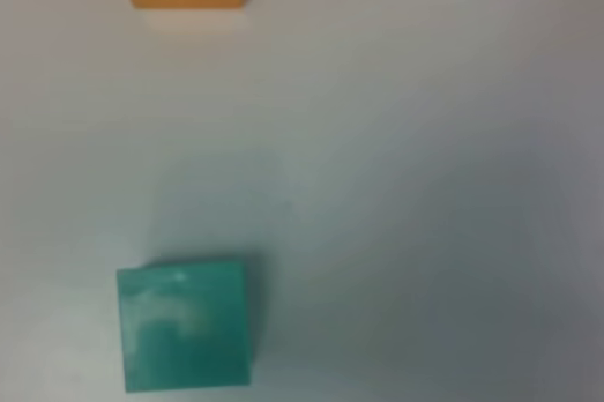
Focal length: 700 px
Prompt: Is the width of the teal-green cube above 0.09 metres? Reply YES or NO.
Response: NO.

